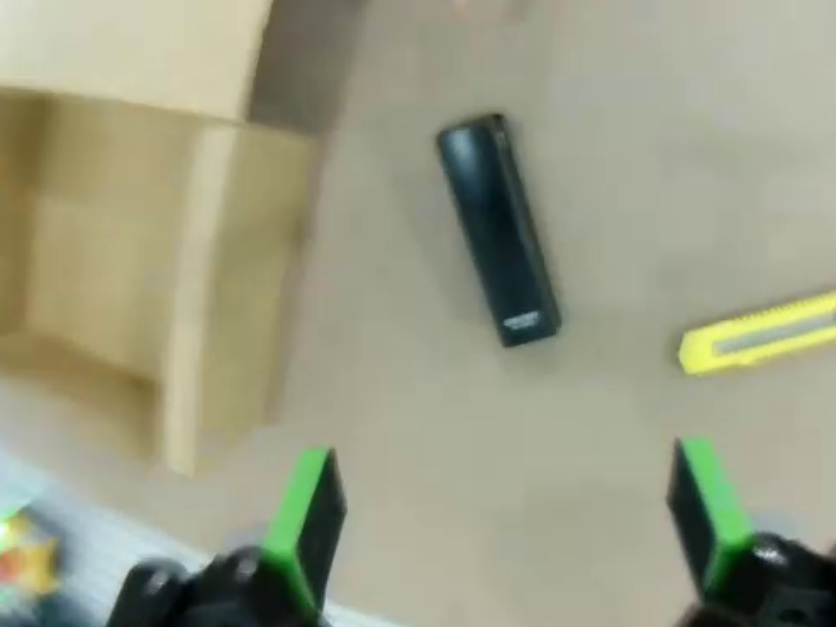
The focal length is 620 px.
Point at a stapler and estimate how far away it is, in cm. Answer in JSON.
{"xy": [501, 231], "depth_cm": 28.3}
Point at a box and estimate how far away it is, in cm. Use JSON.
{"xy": [228, 283], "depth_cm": 28.1}
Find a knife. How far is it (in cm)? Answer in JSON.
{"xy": [799, 327], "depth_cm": 31.0}
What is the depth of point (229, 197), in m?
0.263
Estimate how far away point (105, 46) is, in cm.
25.8
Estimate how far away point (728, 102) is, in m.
0.302
